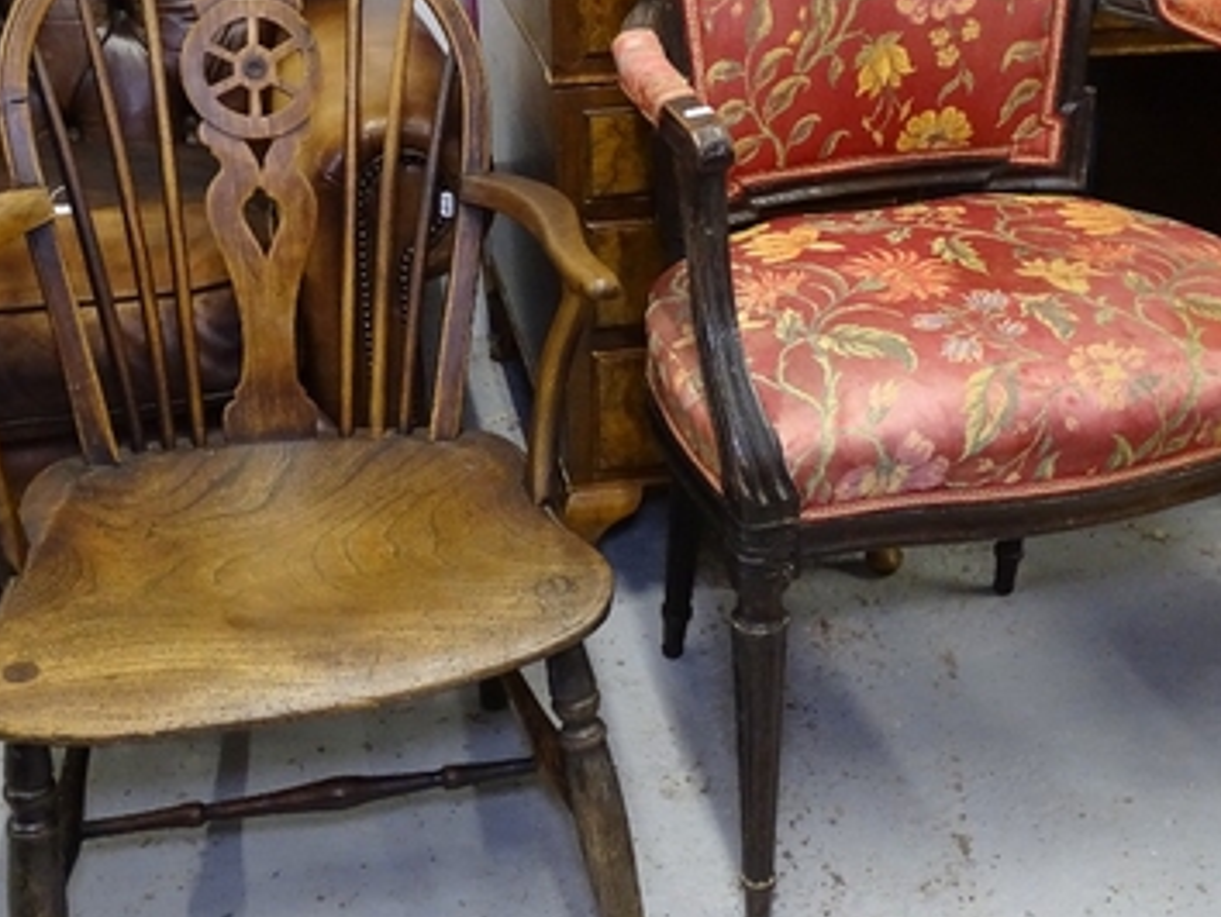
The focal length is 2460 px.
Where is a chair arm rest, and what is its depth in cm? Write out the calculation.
Pixel: (708, 270)
Edges: (639, 15), (767, 522)
Apparent span = √((767 - 639)² + (522 - 15)²) = 523 px
Real span ≈ 39.3 cm
Depth = focal length · real span / apparent span = 2460 · 39.3 / 523 = 184.9 cm
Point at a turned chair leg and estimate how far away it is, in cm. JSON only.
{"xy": [760, 729], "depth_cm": 191.9}
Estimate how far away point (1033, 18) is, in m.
2.124
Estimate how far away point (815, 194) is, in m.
2.138
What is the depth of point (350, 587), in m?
1.818
